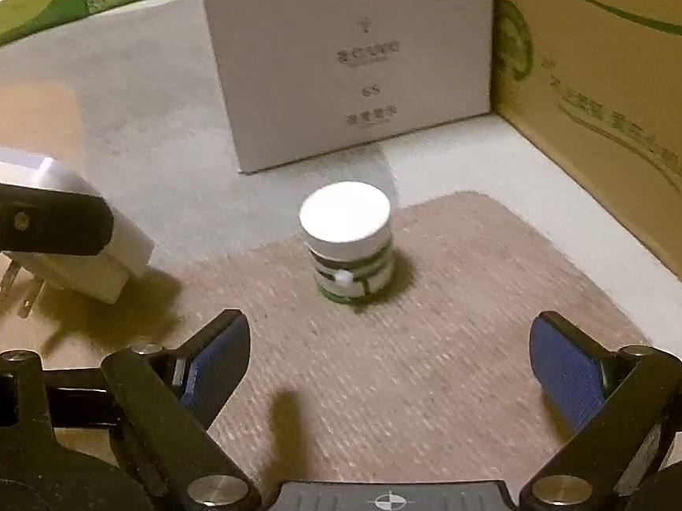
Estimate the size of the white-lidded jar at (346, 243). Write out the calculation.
Actual size ≈ 4.2 cm
Edges: (342, 182), (351, 302)
Size in pixels = √((351 − 342)² + (302 − 182)²) = 120 px
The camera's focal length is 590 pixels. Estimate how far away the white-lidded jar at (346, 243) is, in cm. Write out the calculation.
Depth = focal length × actual size ÷ size in pixels = 590 × 4.2 ÷ 120 = 20.6 cm
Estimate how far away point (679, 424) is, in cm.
8.1
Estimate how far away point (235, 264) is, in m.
0.23
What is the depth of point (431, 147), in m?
0.28
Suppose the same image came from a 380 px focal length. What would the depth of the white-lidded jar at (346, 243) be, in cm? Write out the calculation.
Depth = focal length × actual size ÷ size in pixels = 380 × 4.2 ÷ 120 = 13.3 cm
